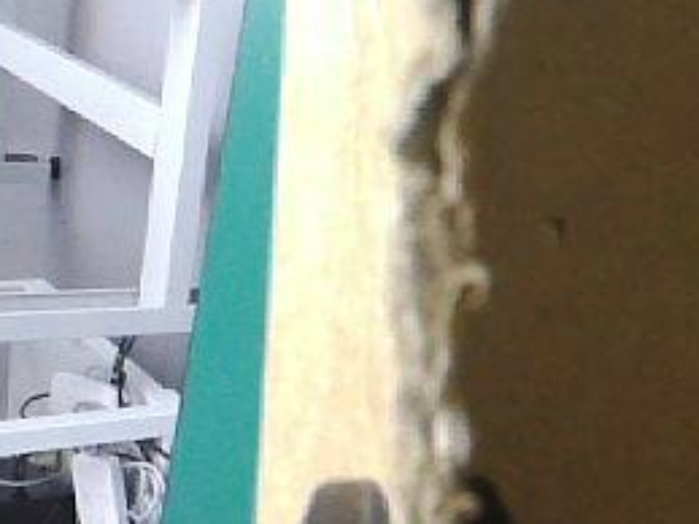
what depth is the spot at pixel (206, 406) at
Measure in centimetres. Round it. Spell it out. fifty-eight centimetres
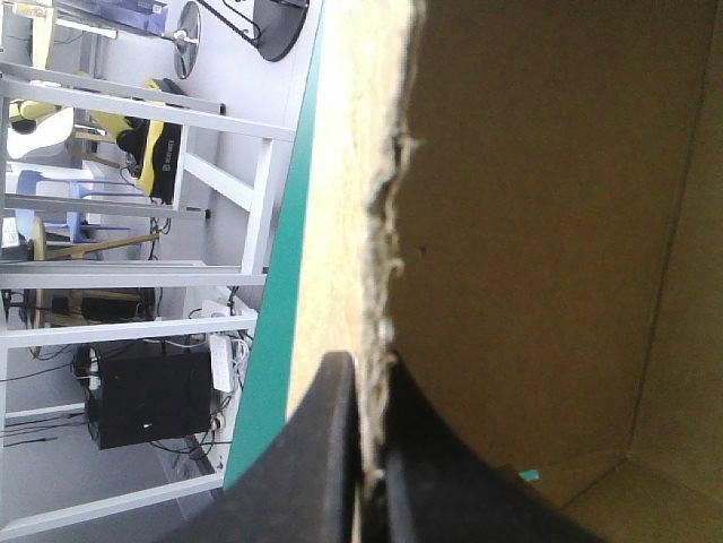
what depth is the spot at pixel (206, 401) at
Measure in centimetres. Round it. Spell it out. two hundred twenty-eight centimetres
